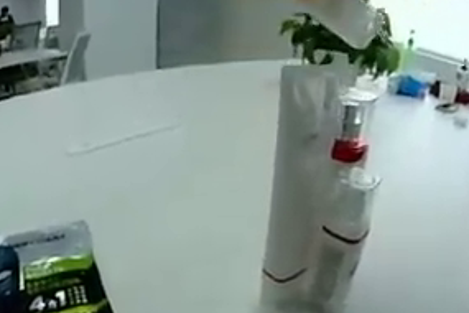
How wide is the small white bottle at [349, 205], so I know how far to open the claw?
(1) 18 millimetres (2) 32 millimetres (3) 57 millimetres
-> (2) 32 millimetres
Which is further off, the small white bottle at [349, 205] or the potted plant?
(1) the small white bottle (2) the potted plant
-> (2) the potted plant
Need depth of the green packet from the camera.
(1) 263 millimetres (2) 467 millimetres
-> (1) 263 millimetres
